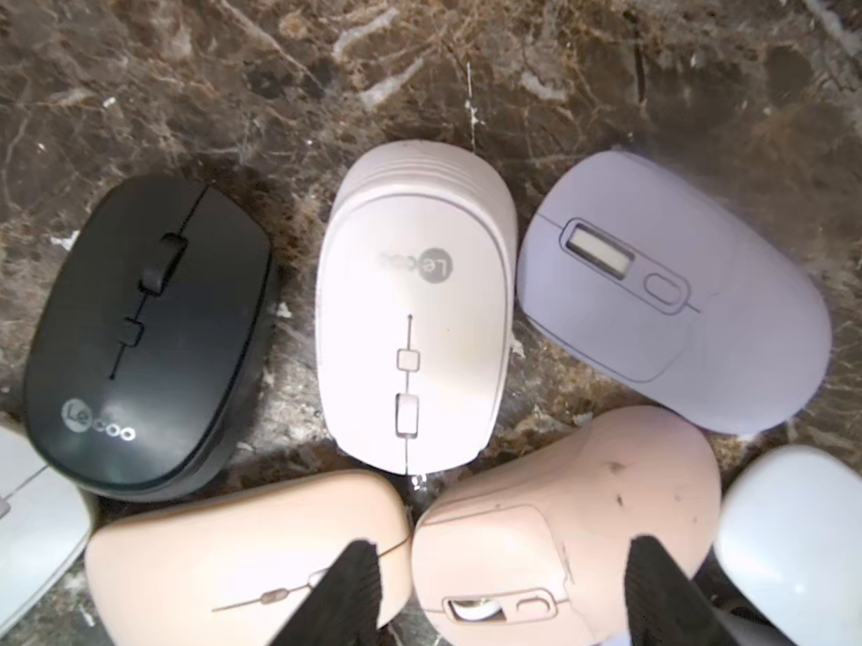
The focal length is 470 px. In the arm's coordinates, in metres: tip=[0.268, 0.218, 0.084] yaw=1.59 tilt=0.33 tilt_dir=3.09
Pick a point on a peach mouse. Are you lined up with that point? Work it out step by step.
Peach mouse: at (240, 569)
Going straight down, the gripper lands at: (499, 413)
Error right in the image ≈ -0.086 m
Error up in the image ≈ -0.041 m
Image right, in the arm's axes = (cos(yaw), sin(yaw)) = (cos(1.59), sin(1.59)) = (-0.019, 1.000)
Image up, in the arm's axes = (-sin(yaw), cos(yaw)) = (-1.000, -0.019)
Move = error right × image right + error up × image up = -0.086 × (-0.019, 1.000) + (-0.041) × (-1.000, -0.019) = (0.043, -0.085) m
Goal = tip + move = (0.268, 0.218) + (0.043, -0.085) = (0.311, 0.133) m
Length of the move = √(0.043² + (-0.085)²) = 0.095 m
Lined up (within 0.02 m)? 0.095 ≥ 0.02, so no
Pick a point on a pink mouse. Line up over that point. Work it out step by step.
Pink mouse: at (566, 503)
Going straight down, the gripper lands at: (499, 413)
Error right in the image ≈ 0.021 m
Error up in the image ≈ -0.014 m
Image right, in the arm's axes = (cos(yaw), sin(yaw)) = (cos(1.59), sin(1.59)) = (-0.019, 1.000)
Image up, in the arm's axes = (-sin(yaw), cos(yaw)) = (-1.000, -0.019)
Move = error right × image right + error up × image up = 0.021 × (-0.019, 1.000) + (-0.014) × (-1.000, -0.019) = (0.014, 0.021) m
Goal = tip + move = (0.268, 0.218) + (0.014, 0.021) = (0.282, 0.239) m
Length of the move = √(0.014² + 0.021²) = 0.025 m
Lined up before the move (within 0.02 m)? 0.025 ≥ 0.02, so no
